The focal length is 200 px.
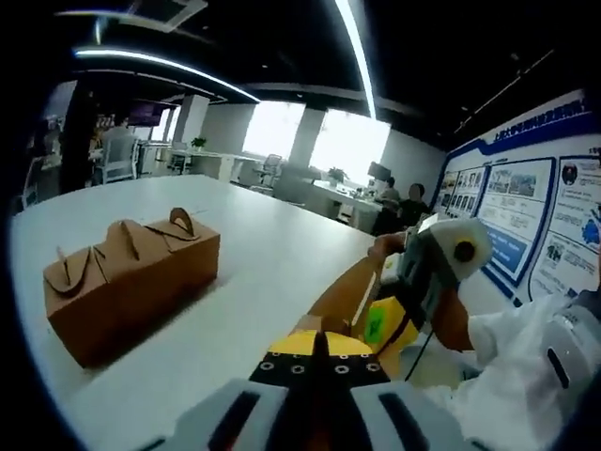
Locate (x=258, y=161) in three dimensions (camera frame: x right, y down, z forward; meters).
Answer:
(-1.412, -2.003, 4.544)

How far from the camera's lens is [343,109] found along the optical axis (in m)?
3.760

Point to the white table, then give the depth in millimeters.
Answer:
[254,254], 430 millimeters

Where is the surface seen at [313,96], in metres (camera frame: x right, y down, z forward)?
(-0.045, -3.431, 3.785)

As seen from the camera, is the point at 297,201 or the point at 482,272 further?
the point at 297,201

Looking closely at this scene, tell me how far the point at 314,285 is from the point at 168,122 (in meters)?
6.739

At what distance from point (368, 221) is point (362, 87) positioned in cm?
257.6

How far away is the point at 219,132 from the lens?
4584 millimetres

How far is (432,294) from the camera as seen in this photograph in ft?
0.587

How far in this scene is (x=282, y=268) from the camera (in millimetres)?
414

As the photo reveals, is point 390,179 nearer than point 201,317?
No

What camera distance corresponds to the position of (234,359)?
7.40 inches

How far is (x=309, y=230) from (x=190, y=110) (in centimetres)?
563.5

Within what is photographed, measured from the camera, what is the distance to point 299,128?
164.33 inches

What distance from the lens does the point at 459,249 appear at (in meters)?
0.161

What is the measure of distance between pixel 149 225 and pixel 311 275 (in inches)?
12.96

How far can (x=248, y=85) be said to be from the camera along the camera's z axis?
132.85 inches

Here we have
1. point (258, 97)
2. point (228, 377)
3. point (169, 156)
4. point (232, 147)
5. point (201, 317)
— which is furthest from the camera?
point (232, 147)

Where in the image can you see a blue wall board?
(526, 215)
